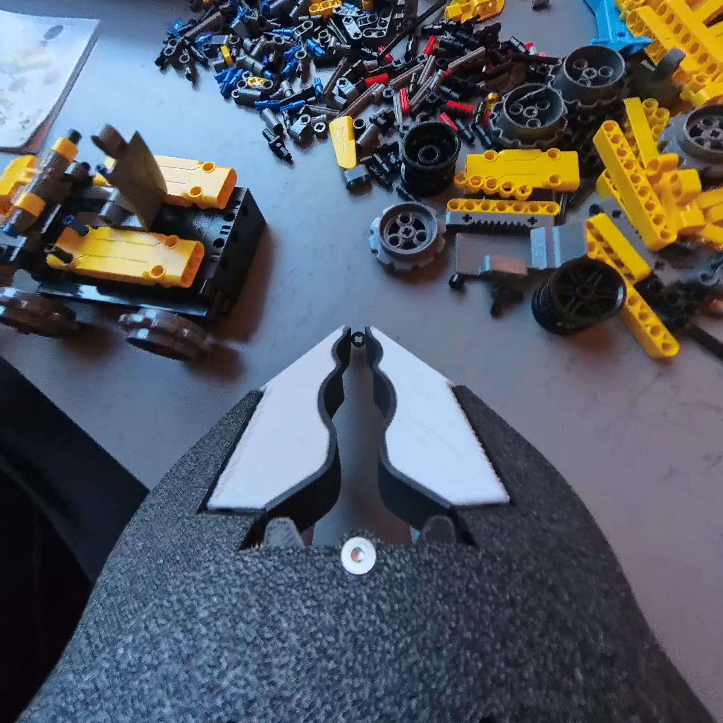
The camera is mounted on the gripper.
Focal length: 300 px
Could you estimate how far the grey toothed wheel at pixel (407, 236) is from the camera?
15.6 centimeters.
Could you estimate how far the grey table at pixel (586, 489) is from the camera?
13.2 centimeters.
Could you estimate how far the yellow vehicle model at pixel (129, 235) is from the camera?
14.4 centimeters.
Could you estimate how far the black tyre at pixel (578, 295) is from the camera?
13.2 centimeters.
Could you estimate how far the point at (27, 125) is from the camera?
21.7 centimeters.
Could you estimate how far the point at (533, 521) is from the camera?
6.1 centimeters.
